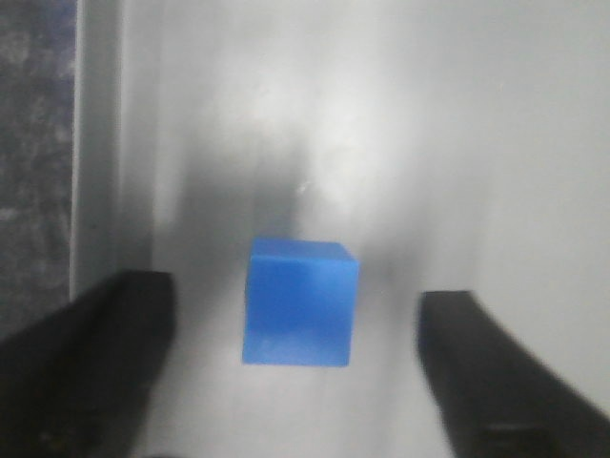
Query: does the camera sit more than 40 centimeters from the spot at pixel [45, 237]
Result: no
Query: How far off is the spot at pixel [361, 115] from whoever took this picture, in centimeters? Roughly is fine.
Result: 17 centimeters.
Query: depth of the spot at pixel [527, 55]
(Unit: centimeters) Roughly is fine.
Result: It's about 18 centimeters away.
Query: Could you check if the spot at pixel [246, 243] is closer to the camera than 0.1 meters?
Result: no
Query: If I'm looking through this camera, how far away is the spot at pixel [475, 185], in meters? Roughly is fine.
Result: About 0.18 meters.
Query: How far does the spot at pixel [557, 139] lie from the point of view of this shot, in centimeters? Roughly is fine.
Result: Around 18 centimeters.
